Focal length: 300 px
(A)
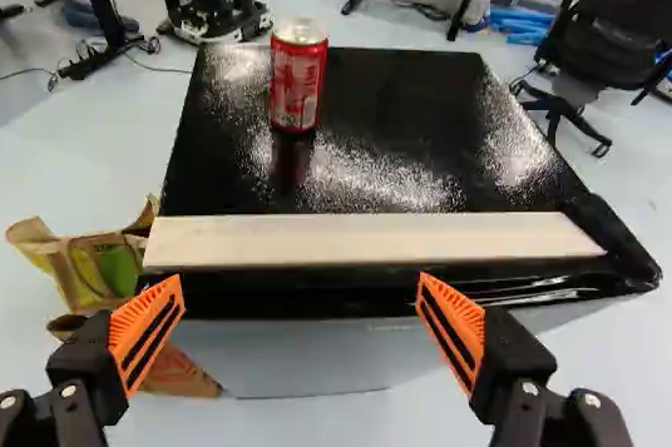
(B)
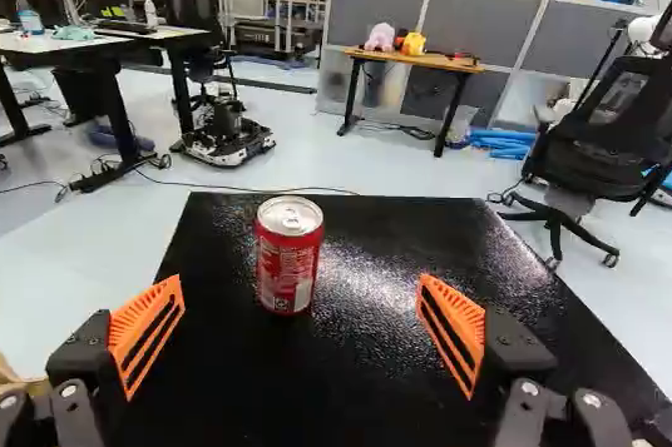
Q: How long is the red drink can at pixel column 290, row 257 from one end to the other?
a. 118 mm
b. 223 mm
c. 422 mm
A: a
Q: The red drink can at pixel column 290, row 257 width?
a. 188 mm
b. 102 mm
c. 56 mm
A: c
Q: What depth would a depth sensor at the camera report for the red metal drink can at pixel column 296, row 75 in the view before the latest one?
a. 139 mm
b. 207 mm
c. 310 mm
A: c
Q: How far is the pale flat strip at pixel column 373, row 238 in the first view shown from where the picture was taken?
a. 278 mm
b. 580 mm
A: a
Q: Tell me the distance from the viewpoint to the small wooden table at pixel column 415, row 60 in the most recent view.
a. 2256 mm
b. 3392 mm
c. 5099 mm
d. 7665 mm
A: a
